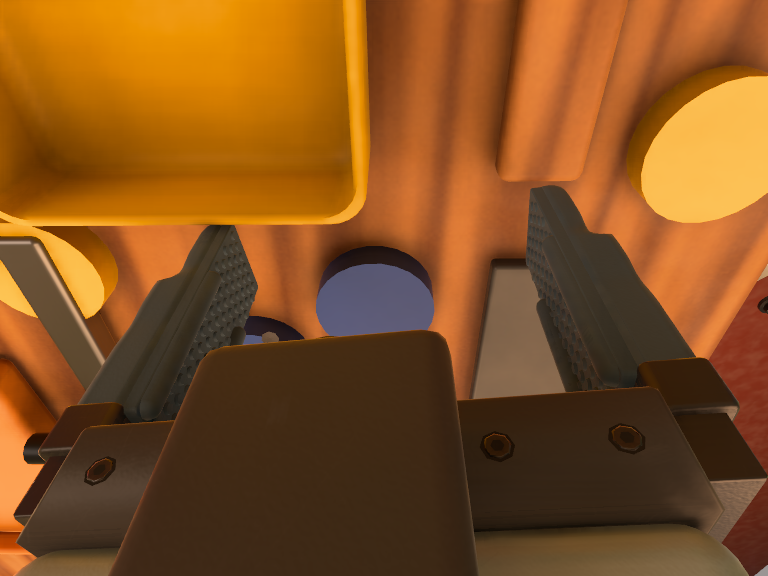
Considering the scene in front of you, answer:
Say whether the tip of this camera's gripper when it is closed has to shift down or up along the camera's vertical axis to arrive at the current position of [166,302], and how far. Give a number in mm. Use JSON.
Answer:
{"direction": "down", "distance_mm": 20}

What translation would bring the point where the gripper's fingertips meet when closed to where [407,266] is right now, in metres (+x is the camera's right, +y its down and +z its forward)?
(0.010, 0.007, 0.036)

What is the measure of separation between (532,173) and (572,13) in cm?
4.9

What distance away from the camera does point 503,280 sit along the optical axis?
200 mm

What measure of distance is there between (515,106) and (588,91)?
22mm

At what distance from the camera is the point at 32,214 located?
0.147m

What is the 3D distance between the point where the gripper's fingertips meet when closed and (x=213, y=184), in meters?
0.062

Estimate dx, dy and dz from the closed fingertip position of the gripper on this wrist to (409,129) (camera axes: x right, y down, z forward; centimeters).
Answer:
(0.9, -4.1, 1.0)

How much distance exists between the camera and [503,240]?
0.197m

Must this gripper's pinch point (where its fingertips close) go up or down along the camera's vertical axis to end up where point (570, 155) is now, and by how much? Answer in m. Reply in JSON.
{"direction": "up", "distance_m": 0.029}

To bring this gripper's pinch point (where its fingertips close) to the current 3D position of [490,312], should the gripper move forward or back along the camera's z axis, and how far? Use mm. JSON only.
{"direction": "forward", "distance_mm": 54}

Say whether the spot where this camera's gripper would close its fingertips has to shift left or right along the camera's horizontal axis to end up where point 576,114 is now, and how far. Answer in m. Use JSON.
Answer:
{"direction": "right", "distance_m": 0.062}

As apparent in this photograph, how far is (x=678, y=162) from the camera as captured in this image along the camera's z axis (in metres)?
0.161

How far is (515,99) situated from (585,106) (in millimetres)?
23

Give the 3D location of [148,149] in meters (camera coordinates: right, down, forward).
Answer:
(-0.085, -0.050, 0.168)

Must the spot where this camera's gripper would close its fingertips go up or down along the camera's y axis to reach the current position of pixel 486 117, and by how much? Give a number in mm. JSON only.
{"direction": "up", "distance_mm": 44}

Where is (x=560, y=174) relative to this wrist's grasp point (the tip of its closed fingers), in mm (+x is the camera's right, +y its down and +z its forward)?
(62, -24, 6)

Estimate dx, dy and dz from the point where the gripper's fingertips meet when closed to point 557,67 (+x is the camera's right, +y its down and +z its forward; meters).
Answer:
(0.053, -0.051, -0.016)

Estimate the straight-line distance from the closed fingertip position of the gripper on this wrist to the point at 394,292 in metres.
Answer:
0.045

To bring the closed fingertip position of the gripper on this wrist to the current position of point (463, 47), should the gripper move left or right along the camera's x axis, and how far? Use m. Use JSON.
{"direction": "right", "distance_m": 0.026}
